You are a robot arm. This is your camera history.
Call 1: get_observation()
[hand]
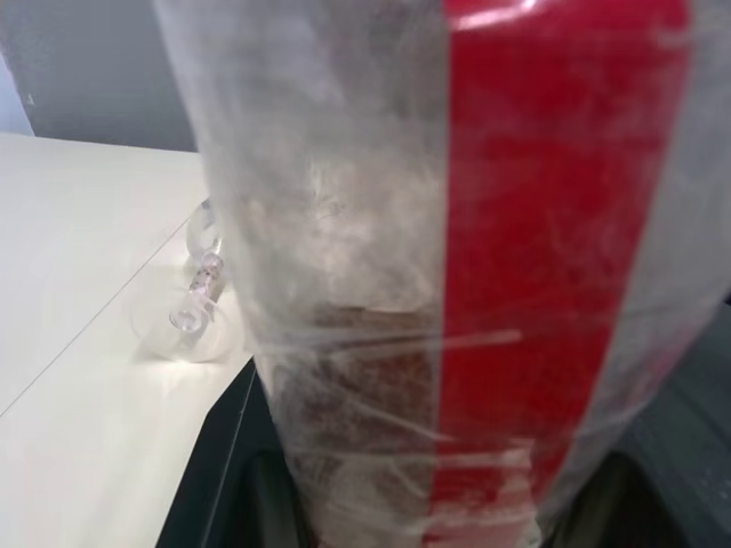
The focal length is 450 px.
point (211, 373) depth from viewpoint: 32.0cm.
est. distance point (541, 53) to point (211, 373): 29.8cm.
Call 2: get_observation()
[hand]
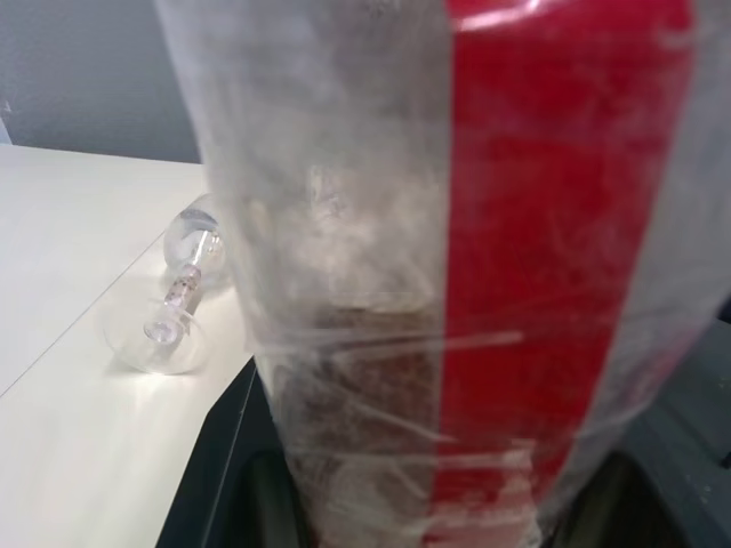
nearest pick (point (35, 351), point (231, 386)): Point (231, 386).
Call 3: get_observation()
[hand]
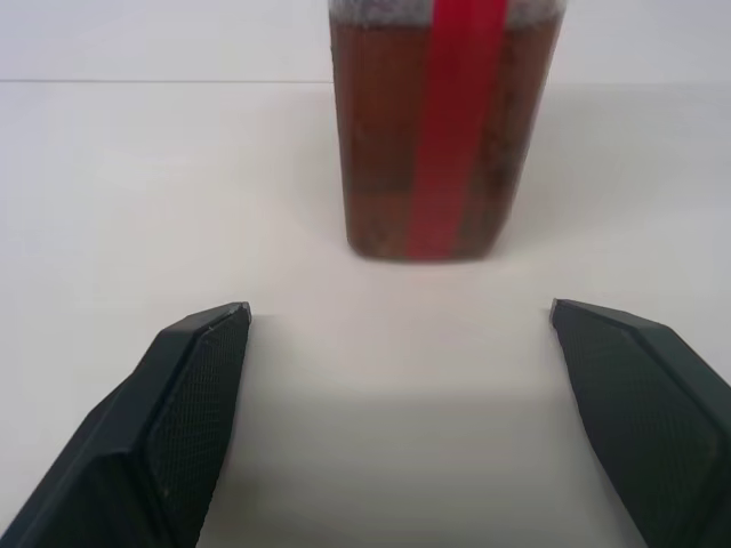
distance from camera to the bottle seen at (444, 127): 8.9cm.
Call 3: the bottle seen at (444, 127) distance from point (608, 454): 6.7cm.
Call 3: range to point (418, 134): 9.1cm.
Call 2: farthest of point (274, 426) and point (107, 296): Point (107, 296).
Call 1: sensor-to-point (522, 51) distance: 8.4cm.
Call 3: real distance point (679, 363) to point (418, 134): 6.0cm.
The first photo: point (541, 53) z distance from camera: 8.3cm.
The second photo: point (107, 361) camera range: 30.9cm.
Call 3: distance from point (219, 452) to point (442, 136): 7.3cm.
